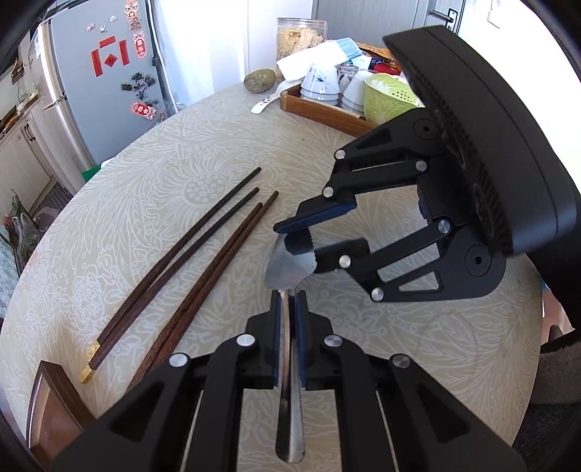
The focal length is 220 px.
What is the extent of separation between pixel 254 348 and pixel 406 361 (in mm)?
57

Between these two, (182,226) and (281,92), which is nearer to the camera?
(182,226)

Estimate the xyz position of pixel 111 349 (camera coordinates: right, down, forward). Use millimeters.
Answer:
(-141, 87, 119)

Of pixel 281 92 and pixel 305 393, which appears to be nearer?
pixel 305 393

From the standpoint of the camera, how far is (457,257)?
0.092 meters

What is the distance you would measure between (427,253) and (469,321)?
0.263ft

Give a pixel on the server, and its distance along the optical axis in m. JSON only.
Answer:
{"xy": [288, 261], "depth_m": 0.141}

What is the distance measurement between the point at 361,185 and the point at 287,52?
14.25 inches

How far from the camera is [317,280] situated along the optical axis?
16.3 centimetres

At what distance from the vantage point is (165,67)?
0.539 metres

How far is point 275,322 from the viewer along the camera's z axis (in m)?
0.092

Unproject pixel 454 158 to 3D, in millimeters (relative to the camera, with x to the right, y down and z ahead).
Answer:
(94, -46, 94)

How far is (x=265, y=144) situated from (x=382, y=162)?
0.164 metres

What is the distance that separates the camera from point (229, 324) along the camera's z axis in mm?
142

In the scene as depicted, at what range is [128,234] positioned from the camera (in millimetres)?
175

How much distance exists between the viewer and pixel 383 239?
185 millimetres

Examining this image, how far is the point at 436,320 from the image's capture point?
0.146 m

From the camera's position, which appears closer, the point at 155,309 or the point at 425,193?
the point at 425,193

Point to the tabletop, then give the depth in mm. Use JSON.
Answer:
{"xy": [378, 208], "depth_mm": 204}
